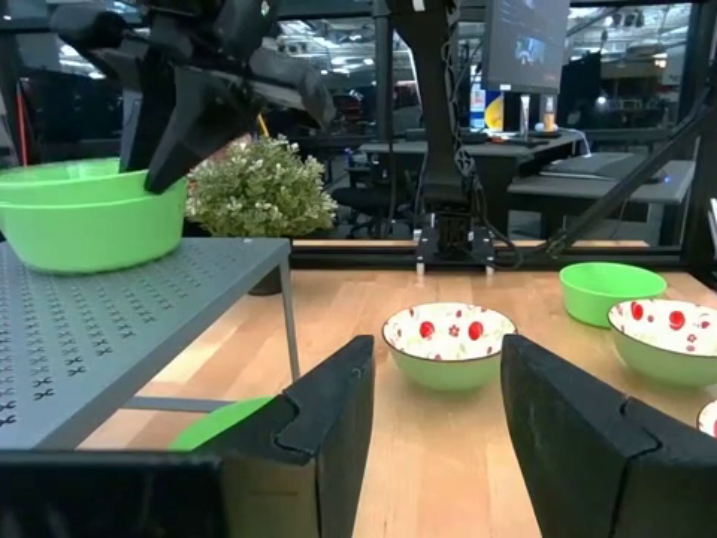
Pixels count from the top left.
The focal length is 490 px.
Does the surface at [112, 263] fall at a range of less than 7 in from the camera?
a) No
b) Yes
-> a)
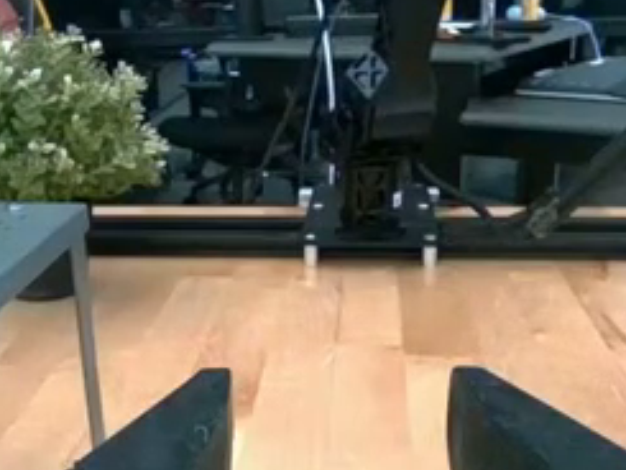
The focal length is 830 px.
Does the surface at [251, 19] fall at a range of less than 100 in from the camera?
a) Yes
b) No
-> a)
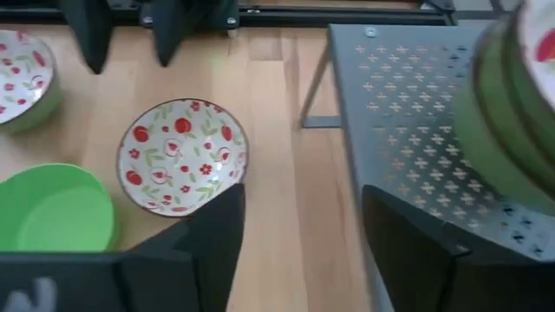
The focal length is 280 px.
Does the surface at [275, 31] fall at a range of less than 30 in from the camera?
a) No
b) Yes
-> b)
